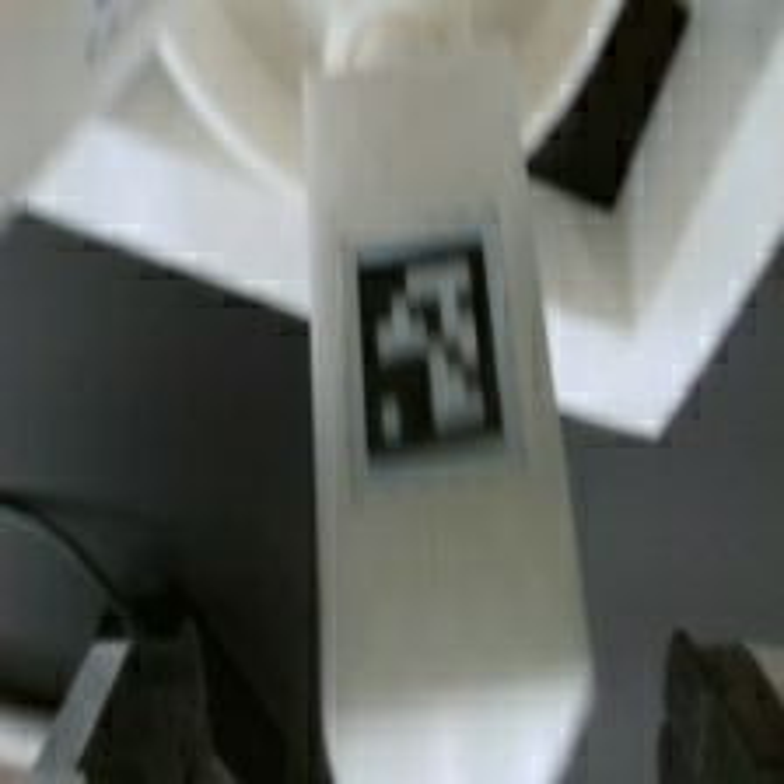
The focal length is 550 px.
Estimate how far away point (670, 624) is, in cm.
25.6
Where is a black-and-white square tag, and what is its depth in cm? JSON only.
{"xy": [428, 344], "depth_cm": 8.4}
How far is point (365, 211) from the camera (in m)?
0.088
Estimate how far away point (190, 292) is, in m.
0.186
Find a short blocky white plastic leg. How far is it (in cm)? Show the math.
Pixel: (439, 491)
Edges: (316, 423), (554, 414)
Span in the image = √((554 - 316)² + (423 - 414)²) = 238 px
Actual span ≈ 3.5 cm
Distance = focal length × actual span / span in the image = 550 × 3.5 / 238 = 8.1 cm
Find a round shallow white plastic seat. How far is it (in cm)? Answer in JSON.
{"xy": [194, 124], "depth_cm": 12.9}
